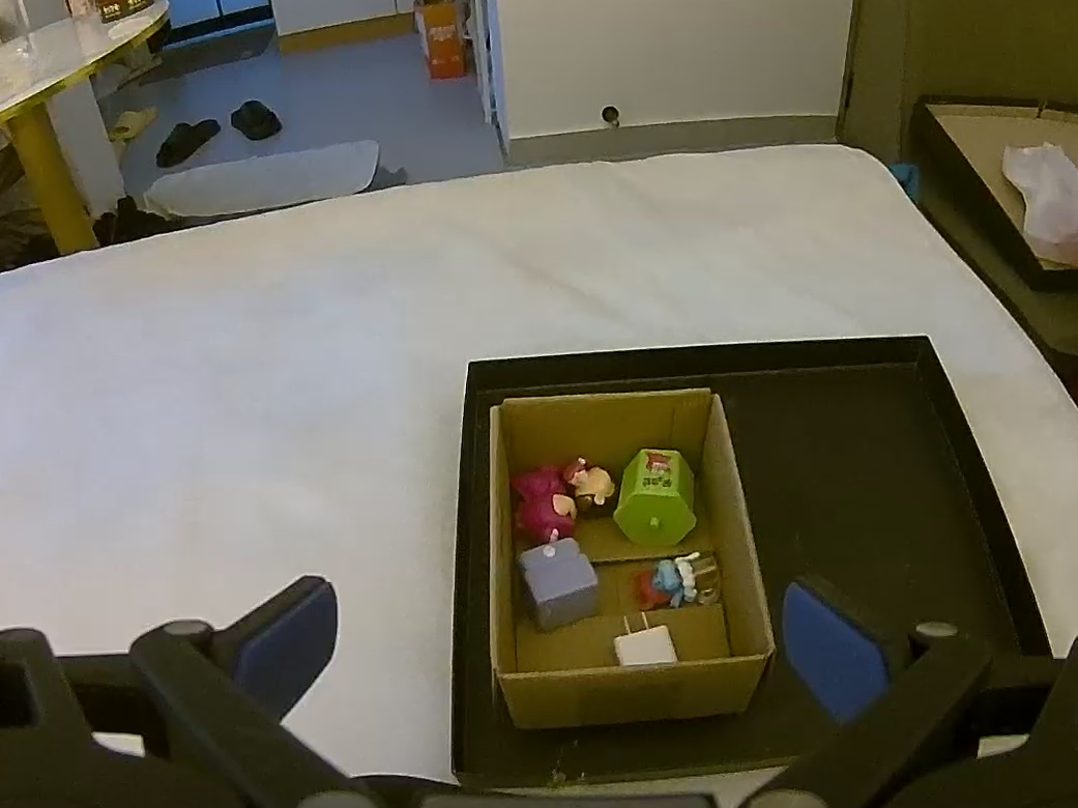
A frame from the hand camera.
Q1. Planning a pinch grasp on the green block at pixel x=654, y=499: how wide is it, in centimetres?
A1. It measures about 4.8 cm.

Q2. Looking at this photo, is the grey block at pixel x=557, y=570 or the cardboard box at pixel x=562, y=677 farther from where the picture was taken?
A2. My answer is the grey block.

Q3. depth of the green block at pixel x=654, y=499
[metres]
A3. The depth is 0.504 m.

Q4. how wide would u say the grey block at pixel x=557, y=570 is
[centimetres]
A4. 4.3 cm, roughly.

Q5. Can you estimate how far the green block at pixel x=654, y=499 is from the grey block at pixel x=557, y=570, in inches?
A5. I'd say 3.2 in.

